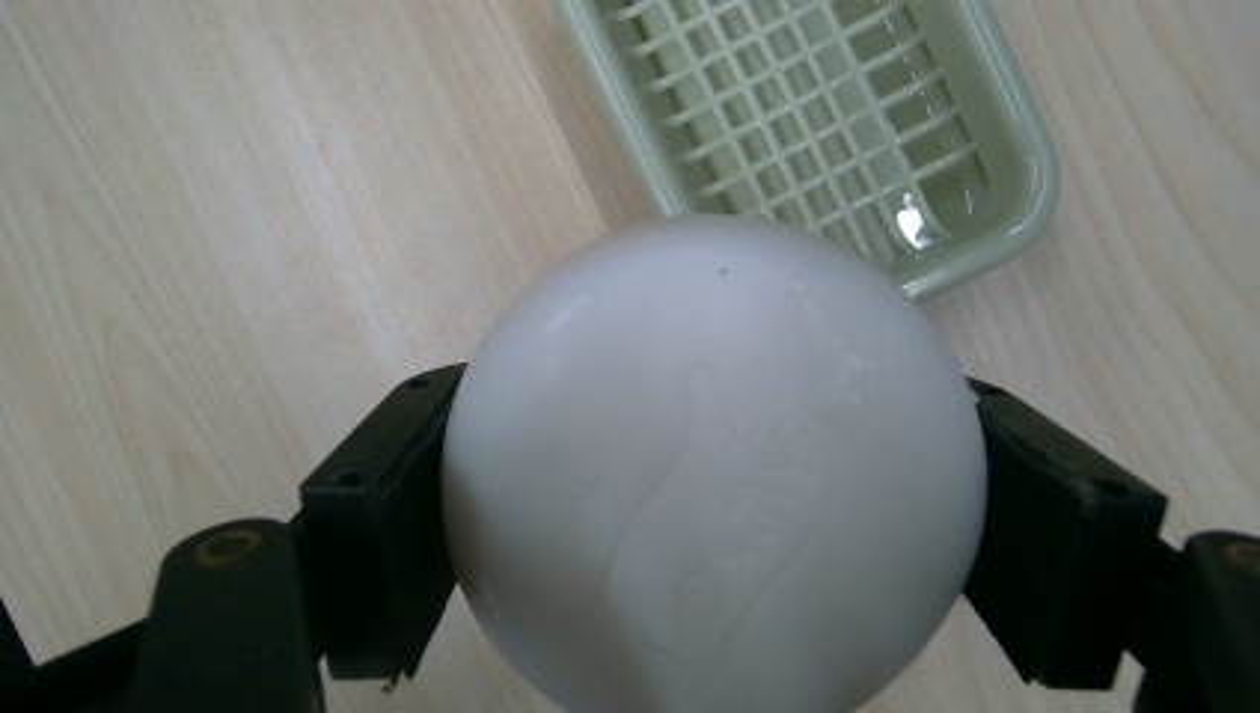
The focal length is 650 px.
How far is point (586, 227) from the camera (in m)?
0.180
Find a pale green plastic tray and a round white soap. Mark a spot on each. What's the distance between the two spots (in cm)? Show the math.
Pale green plastic tray: at (824, 114), depth ≈ 16.3 cm
Round white soap: at (714, 456), depth ≈ 6.8 cm
Gap in the image plane ≈ 8.2 cm
Depth gap = 16.3 - 6.8 = 9.5 cm
Distance = √(gap in the image plane² + depth gap²) = √(8.2² + 9.5²) = 12.5 cm
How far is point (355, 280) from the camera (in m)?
0.184
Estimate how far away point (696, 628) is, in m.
0.069
